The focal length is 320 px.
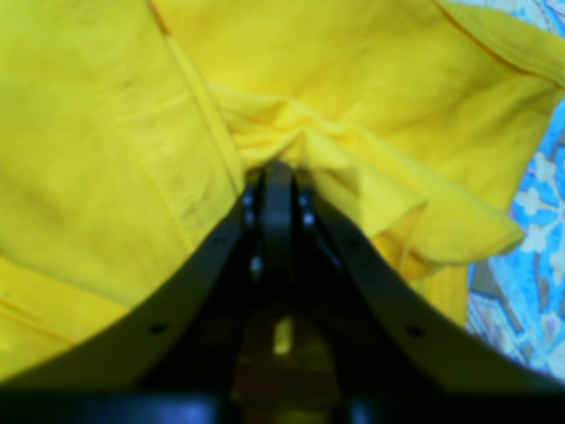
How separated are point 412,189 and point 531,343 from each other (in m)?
0.08

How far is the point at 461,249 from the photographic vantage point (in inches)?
4.36

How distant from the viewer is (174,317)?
6.1 cm

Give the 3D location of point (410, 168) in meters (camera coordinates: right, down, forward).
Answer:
(0.045, -0.015, 0.114)

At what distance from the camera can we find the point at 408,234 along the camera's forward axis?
0.362ft

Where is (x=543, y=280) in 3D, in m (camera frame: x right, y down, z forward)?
(0.105, 0.028, 0.128)

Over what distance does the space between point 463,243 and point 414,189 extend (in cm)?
2.5

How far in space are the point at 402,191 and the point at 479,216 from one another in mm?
28

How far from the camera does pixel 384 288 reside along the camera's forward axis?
6.8cm

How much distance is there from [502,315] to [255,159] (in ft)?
0.37

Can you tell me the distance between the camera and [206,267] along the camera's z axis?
0.248 ft

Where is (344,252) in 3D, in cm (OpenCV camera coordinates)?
(1.5, 1.0, 7.9)

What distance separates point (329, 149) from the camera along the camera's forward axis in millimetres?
114

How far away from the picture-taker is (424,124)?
0.13 m

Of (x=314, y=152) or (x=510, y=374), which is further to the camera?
(x=314, y=152)

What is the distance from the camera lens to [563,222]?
0.13 meters

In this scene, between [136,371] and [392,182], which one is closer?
[136,371]

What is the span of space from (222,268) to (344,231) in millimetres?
33

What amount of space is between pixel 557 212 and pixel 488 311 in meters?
0.05

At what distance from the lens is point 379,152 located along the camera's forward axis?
0.12m

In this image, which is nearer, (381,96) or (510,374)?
(510,374)

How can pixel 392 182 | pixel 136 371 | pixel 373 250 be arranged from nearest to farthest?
pixel 136 371, pixel 373 250, pixel 392 182

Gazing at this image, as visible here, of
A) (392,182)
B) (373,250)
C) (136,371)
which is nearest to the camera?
(136,371)
